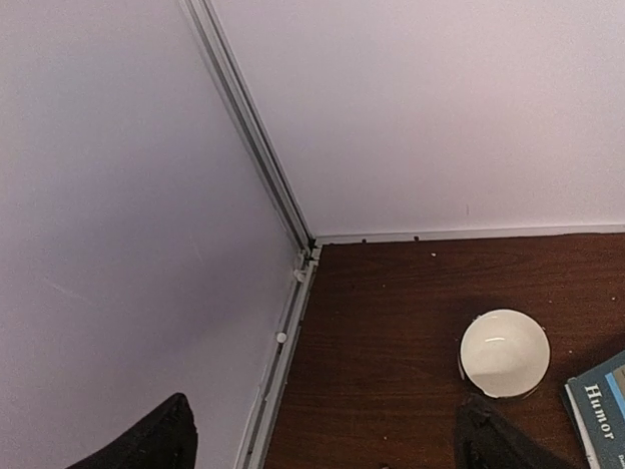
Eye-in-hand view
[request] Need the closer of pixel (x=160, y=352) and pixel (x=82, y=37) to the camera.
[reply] Pixel (x=82, y=37), it seems.
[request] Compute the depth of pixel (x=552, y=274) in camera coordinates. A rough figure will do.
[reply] 427 mm or so.
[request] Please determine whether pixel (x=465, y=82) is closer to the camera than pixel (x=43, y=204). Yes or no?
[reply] no
